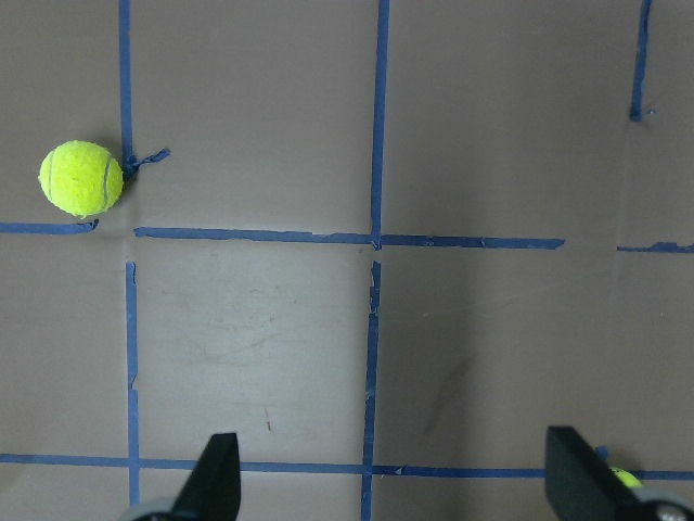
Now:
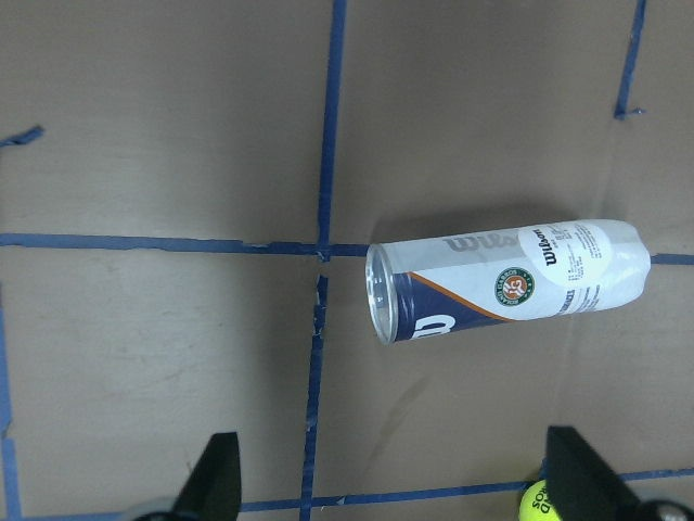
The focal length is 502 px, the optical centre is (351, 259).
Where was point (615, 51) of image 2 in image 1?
[624, 63]
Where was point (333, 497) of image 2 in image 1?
[391, 466]
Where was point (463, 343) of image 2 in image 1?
[504, 326]
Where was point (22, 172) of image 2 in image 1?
[155, 182]
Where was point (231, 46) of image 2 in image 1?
[302, 83]
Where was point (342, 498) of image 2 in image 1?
[399, 468]
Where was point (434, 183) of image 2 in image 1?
[468, 182]
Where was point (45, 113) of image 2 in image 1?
[171, 139]
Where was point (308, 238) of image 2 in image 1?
[363, 229]
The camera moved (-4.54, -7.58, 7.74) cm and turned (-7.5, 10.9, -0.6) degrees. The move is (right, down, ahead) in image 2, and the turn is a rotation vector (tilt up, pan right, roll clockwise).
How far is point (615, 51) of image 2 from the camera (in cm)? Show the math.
Same point in image 1: (624, 63)
Lens distortion: small
Without the rotation = (624, 63) rotated by (7.5, -10.9, 0.6) degrees = (525, 5)
Parallax in x = 525 − 615 = -90 px
Pixels from centre = 525 − 351 = 174 px
Depth = (focal length × move right − pixels from centre × move ahead) / parallax = (502 × (-4.54) − 174 × 7.74) / (-90) = (-2279.08 − 1346.76) / (-90) = -3625.84 / (-90) = 40.3 cm
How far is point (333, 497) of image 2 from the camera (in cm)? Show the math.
Same point in image 1: (391, 466)
Lens distortion: small
Without the rotation = (391, 466) rotated by (7.5, -10.9, 0.6) degrees = (294, 393)
Parallax in y = 393 − 497 = -104 px
Pixels from centre = 393 − 259 = 134 px
Depth = (focal length × move down − pixels from centre × move ahead) / parallax = (502 × (-7.58) − 134 × 7.74) / (-104) = (-3805.16 − 1037.16) / (-104) = -4842.32 / (-104) = 46.6 cm
